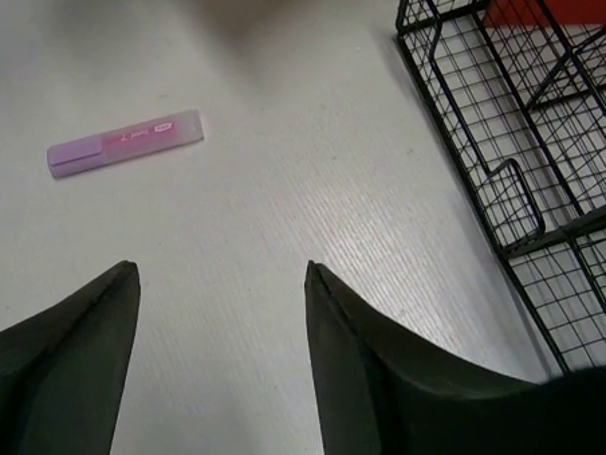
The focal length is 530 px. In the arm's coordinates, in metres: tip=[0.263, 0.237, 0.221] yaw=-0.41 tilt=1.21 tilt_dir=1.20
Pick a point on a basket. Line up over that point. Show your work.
Basket: at (551, 114)
Spot straight below the gripper: (267, 342)
Error right in the image ≈ 0.199 m
Error up in the image ≈ 0.153 m
Image right, in the arm's axes = (cos(yaw), sin(yaw)) = (cos(-0.41), sin(-0.41)) = (0.917, -0.399)
Image up, in the arm's axes = (-sin(yaw), cos(yaw)) = (0.399, 0.917)
Move = error right × image right + error up × image up = 0.199 × (0.917, -0.399) + 0.153 × (0.399, 0.917) = (0.244, 0.061) m
New position = tip + move = (0.263, 0.237) + (0.244, 0.061) = (0.507, 0.298) m
Length of the move = √(0.244² + 0.061²) = 0.252 m
Lined up before moving (within 0.02 m)? 0.252 ≥ 0.02, so no
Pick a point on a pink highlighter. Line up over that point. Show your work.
Pink highlighter: at (101, 149)
Spot straight below the gripper: (267, 342)
Error right in the image ≈ -0.120 m
Error up in the image ≈ 0.135 m
Image right, in the arm's axes = (cos(yaw), sin(yaw)) = (cos(-0.41), sin(-0.41)) = (0.917, -0.399)
Image up, in the arm's axes = (-sin(yaw), cos(yaw)) = (0.399, 0.917)
Move = error right × image right + error up × image up = -0.120 × (0.917, -0.399) + 0.135 × (0.399, 0.917) = (-0.056, 0.172) m
New position = tip + move = (0.263, 0.237) + (-0.056, 0.172) = (0.207, 0.409) m
Length of the move = √((-0.056)² + 0.172²) = 0.181 m
Lined up before moving (within 0.02 m)? 0.181 ≥ 0.02, so no
